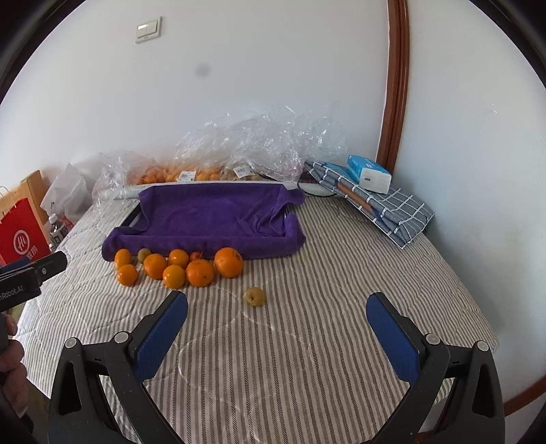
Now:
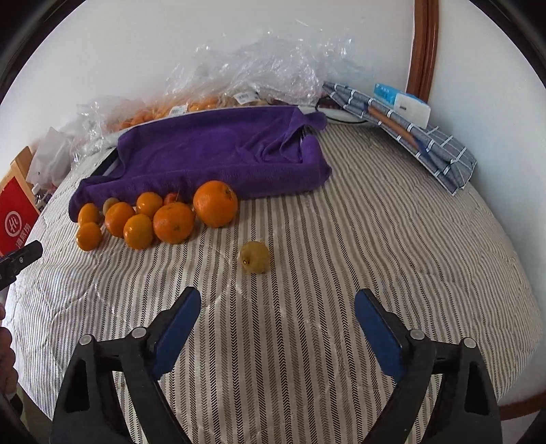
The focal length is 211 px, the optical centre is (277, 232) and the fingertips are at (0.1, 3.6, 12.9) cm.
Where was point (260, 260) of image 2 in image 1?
[259, 297]
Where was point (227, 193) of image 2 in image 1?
[237, 256]
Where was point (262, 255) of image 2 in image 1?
[260, 295]
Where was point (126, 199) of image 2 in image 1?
[158, 251]
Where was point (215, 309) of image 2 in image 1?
[231, 327]
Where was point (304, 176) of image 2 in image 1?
[286, 245]
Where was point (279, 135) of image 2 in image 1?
[269, 209]
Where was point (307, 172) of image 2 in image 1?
[288, 243]
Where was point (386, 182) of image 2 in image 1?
[345, 244]
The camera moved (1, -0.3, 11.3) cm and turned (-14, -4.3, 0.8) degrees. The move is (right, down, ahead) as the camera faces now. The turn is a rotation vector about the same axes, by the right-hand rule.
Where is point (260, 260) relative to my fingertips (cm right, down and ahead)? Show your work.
In image 1: (259, 297)
Lens distortion: too large to triangulate
Depth: about 15.7 cm
Right of the camera = (x - centre x) * depth / focal length = (260 - 277) * 15.7 / 211 = -1.3 cm
Down from the camera = (y - centre y) * depth / focal length = (260 - 232) * 15.7 / 211 = 2.1 cm
Offset = (right, down, depth) - fingertips = (-1.3, 2.1, 15.7) - (0.1, 3.6, 12.9) = (-1.4, -1.5, 2.8) cm
Is that point where the fingertips would close? no
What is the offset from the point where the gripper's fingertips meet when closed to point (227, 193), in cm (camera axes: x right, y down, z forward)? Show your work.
In image 1: (237, 256)
Lens distortion: small
With the camera's turn undone = (237, 256) rotated by (14, 4.3, -0.8) degrees = (253, 205)
Shift in x = 253 - 227 = 26 px
Pixels from centre = 253 - 277 = -24 px
Depth = (focal length * move right - pixels from centre * move ahead) / shift = (211 * 1 - (-24) * 11.3) / 26 = (211 - (-271.2)) / 26 = 482.2 / 26 = 18.5 cm
Right of the camera: about -4.5 cm
Down from the camera: about -3.6 cm
Offset = (right, down, depth) - fingertips = (-4.5, -3.6, 18.5) - (0.1, 3.6, 12.9) = (-4.6, -7.2, 5.6) cm
Is that point where the fingertips would close? no
